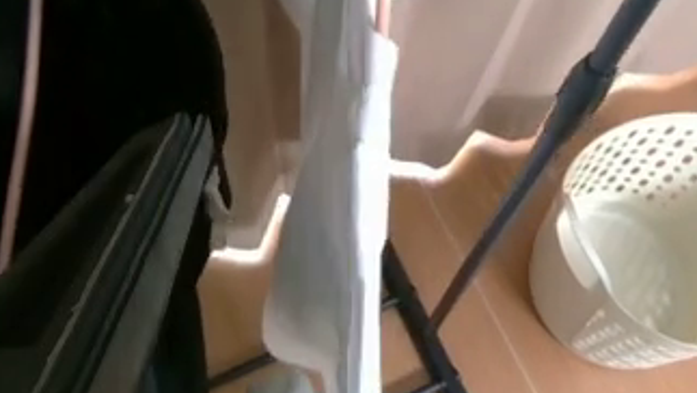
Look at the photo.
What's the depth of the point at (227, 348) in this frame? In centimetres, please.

123.2 cm.

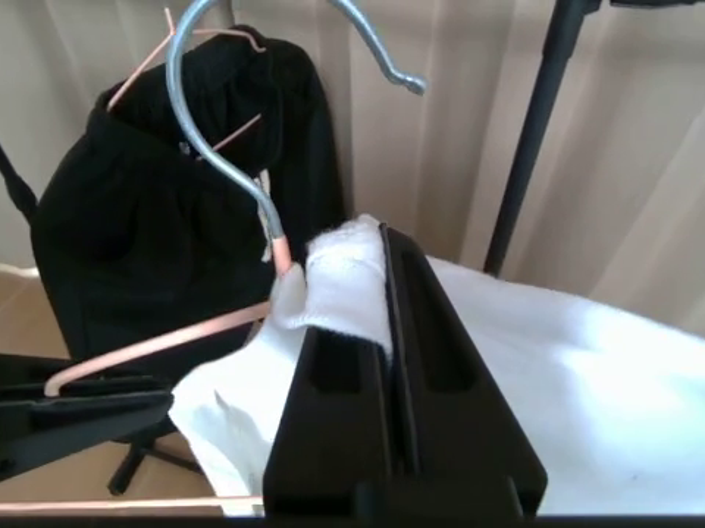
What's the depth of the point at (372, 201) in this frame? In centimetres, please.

83.0 cm.

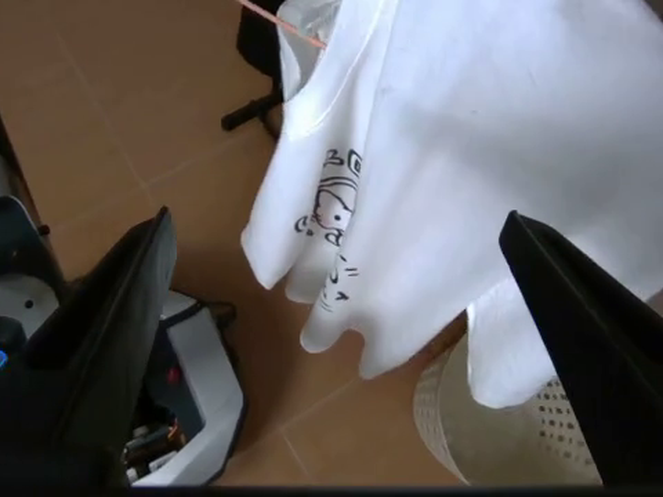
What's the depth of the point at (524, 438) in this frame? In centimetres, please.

118.6 cm.

